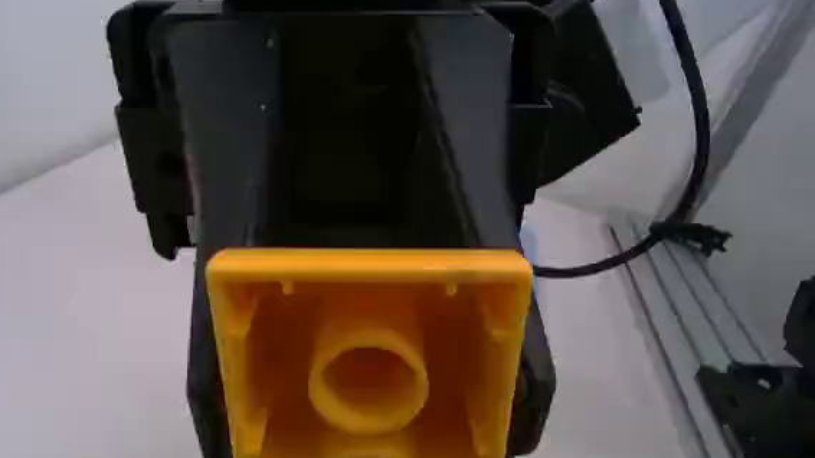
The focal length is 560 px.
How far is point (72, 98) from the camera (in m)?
0.62
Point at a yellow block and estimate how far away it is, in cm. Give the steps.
Pixel: (369, 362)
Edges: (231, 432), (507, 432)
Apparent size = 507 − 231 = 276 px
Physical size ≈ 3.2 cm
Distance = focal length × physical size / apparent size = 560 × 3.2 / 276 = 6.5 cm
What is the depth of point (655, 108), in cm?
81.8
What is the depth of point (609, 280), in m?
0.73
